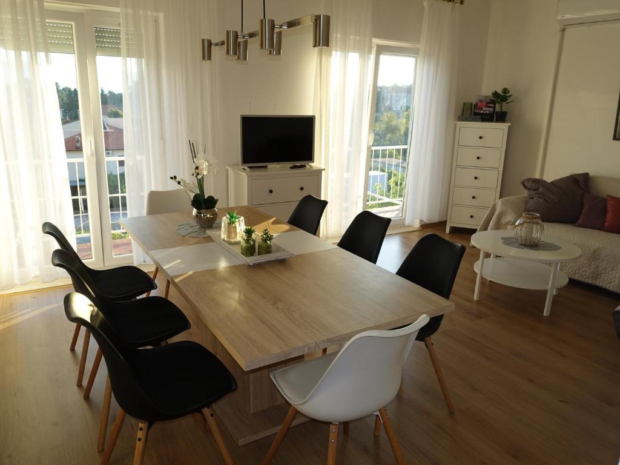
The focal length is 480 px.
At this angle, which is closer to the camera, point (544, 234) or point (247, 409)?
point (247, 409)

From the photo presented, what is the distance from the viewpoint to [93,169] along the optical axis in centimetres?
421

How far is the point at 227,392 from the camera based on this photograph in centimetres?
184

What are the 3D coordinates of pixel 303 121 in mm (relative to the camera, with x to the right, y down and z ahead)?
(-65, -1141, 4887)

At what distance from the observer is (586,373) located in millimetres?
2977

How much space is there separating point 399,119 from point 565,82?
1897 millimetres

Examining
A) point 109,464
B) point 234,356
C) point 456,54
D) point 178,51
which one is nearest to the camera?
point 234,356

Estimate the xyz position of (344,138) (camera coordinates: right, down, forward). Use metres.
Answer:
(0.39, -1.05, 5.30)

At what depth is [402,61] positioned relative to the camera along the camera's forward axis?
19.1ft

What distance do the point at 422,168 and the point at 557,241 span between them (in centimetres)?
233

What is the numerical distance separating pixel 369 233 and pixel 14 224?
9.53 ft

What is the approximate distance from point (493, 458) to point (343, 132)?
3754 millimetres

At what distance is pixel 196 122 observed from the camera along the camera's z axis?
4453 mm

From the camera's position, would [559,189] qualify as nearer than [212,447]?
No

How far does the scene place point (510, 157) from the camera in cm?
613

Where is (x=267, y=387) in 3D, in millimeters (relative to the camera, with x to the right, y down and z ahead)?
(-224, 814, 2494)

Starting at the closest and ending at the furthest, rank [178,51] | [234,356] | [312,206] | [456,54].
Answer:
[234,356], [312,206], [178,51], [456,54]

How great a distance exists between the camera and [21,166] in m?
3.76

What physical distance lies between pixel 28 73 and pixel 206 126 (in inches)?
58.5

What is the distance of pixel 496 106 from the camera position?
19.9ft

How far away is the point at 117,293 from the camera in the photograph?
279 centimetres

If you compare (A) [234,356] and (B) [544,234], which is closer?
(A) [234,356]

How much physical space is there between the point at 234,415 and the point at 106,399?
2.09 feet
